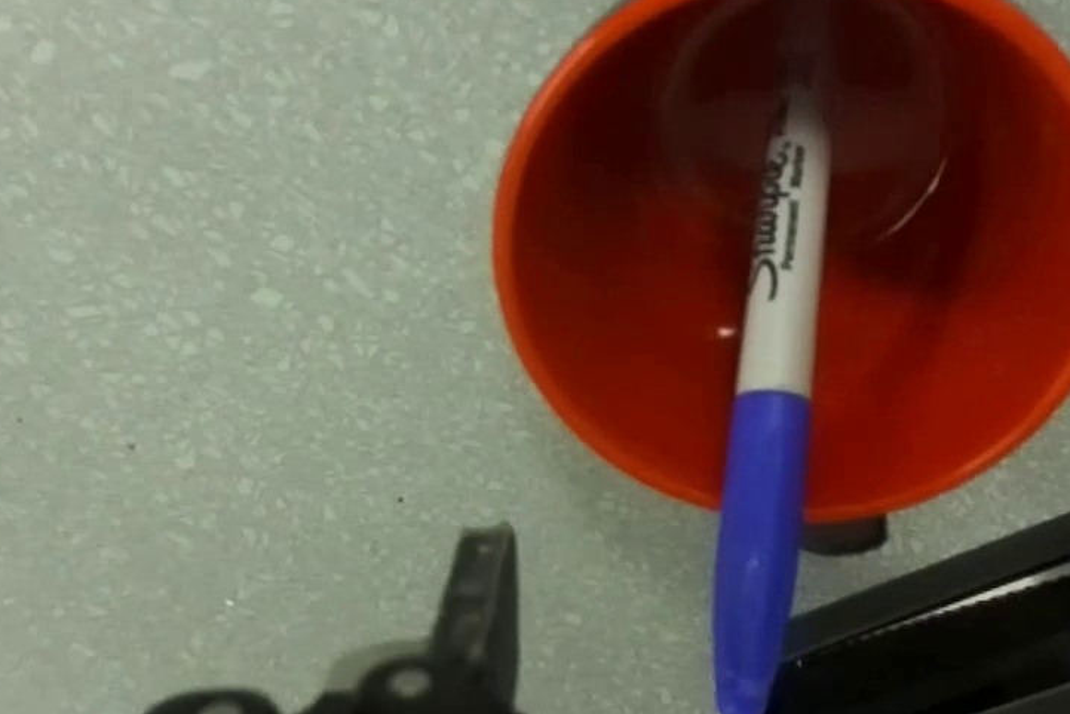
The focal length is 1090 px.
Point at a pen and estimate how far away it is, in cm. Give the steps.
Location: (769, 490)
Endpoints: (732, 405), (808, 413)
Apparent size = sqrt((808 - 732)^2 + (413 - 405)^2) = 76 px
True size ≈ 1.2 cm
Distance from the camera = focal length * true size / apparent size = 1090 * 1.2 / 76 = 17.2 cm
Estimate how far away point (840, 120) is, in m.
0.216
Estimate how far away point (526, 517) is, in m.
0.305
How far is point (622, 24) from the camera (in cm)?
13.9
